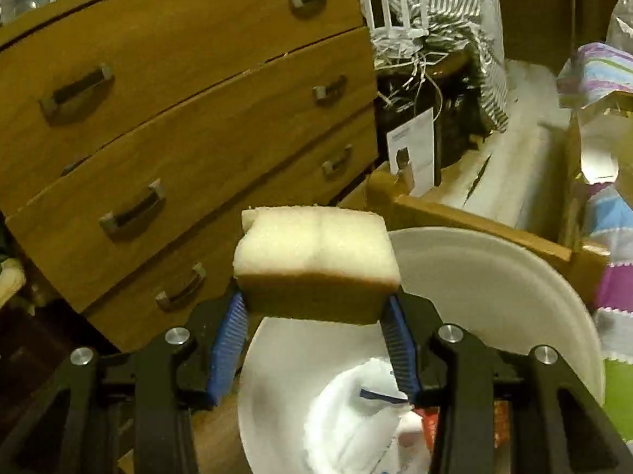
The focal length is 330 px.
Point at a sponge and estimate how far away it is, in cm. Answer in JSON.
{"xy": [315, 261], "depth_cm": 9.4}
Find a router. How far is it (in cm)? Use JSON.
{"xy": [401, 31], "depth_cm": 105.4}
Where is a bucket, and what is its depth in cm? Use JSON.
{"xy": [501, 267], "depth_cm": 23.4}
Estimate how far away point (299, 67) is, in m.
0.58
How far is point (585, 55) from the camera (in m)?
0.73
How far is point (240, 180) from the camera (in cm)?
55.1
